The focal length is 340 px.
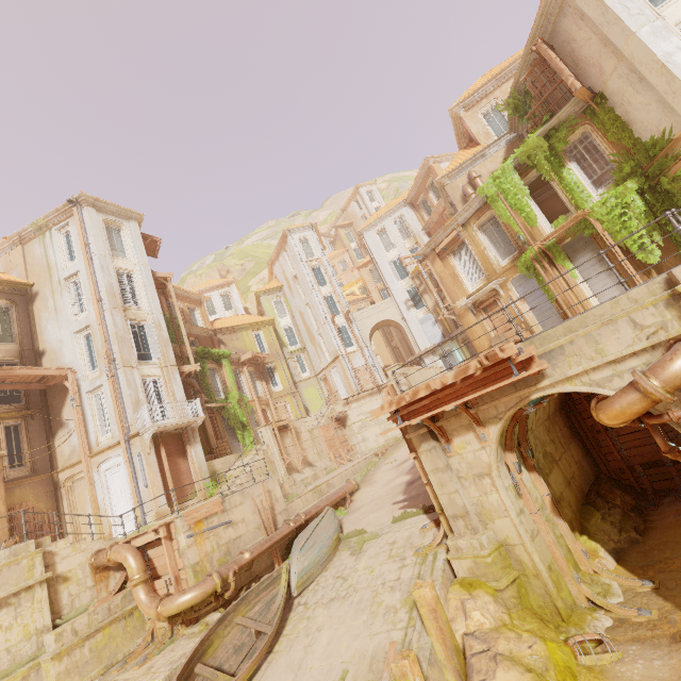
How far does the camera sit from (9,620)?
33.1 ft

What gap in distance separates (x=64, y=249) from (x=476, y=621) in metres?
28.6

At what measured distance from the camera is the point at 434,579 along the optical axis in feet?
29.3

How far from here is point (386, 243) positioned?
38844 millimetres

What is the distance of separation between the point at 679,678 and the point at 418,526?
6.83 metres

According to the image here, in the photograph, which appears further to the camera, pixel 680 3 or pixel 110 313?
pixel 110 313

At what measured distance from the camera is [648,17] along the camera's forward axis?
1217 cm

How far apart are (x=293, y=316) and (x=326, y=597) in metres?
32.9

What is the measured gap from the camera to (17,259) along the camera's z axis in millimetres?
22672

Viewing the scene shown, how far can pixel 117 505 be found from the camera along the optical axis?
1755 cm

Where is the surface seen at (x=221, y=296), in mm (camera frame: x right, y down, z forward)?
(-16409, -6107, 47094)

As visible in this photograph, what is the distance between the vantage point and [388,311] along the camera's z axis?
3750cm

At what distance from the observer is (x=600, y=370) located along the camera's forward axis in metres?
7.07

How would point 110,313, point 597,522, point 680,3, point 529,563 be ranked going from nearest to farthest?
point 529,563
point 597,522
point 680,3
point 110,313

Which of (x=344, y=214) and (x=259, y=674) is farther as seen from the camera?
(x=344, y=214)

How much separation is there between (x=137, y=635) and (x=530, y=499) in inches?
534

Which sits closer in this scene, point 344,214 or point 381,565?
point 381,565

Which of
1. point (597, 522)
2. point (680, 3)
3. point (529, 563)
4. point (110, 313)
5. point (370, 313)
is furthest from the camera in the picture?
point (370, 313)

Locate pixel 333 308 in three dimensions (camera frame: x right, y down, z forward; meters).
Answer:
(-0.76, -3.57, 37.44)

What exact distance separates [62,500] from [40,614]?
926 cm

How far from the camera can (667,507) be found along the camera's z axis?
37.4ft

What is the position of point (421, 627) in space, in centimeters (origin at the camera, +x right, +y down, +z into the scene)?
(183, 644, 765)

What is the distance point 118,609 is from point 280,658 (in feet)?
21.5
